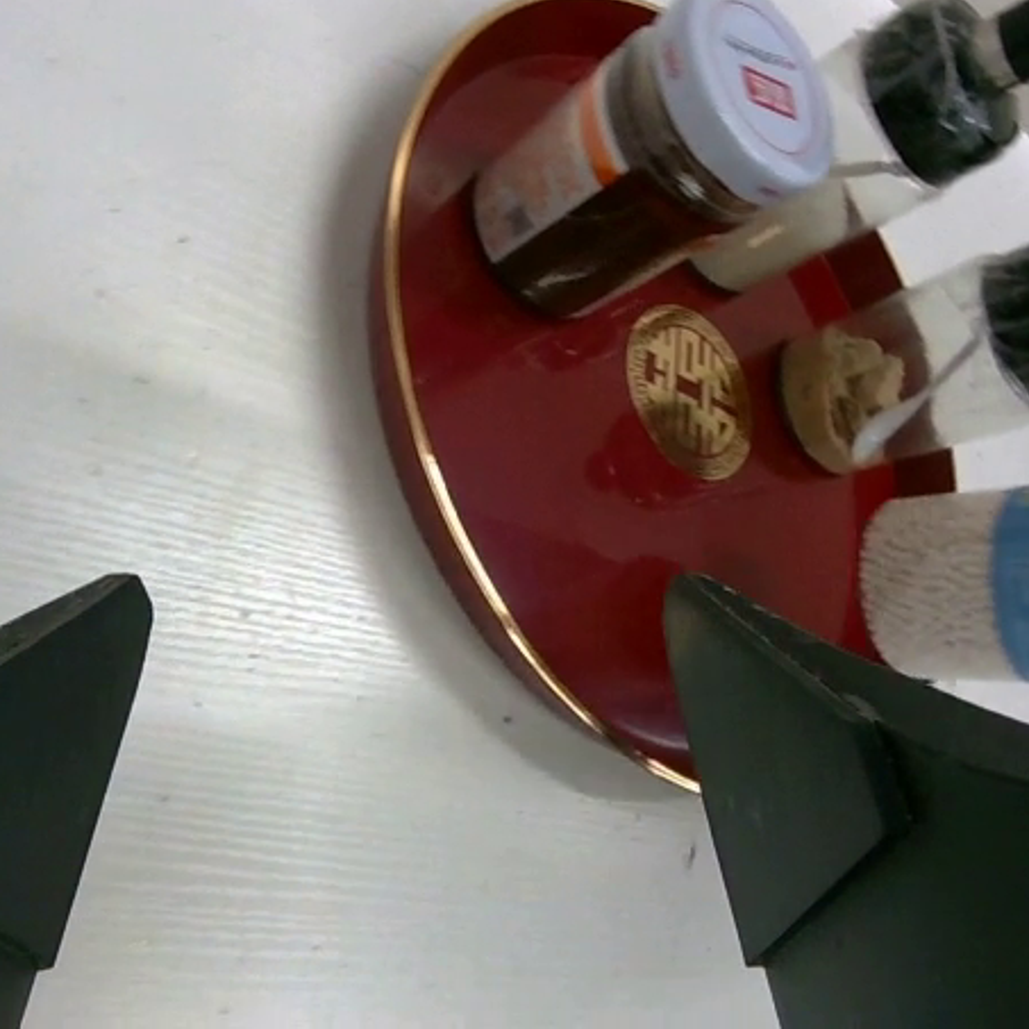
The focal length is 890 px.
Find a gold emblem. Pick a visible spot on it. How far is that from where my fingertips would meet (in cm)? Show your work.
Where the fingertips would meet: pixel (402, 595), depth ~ 14.9 cm
Gold emblem: pixel (691, 389), depth ~ 34.0 cm
Forward = object depth - fingertip depth = 34.0 - 14.9 = 19.1 cm
Right of the fingertips ~ 10.5 cm
Down from the fingertips ~ -5.8 cm
Straight-line distance = sqrt(forward**2 + right**2 + down**2) = sqrt(19.1**2 + 10.5**2 + (-5.8)**2) = 22.6 cm
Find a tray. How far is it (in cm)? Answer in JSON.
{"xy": [516, 462], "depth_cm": 28.2}
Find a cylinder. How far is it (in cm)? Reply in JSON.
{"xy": [1027, 582], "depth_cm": 23.4}
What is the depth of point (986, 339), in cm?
30.6
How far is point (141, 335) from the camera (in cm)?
22.4
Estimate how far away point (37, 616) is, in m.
0.120
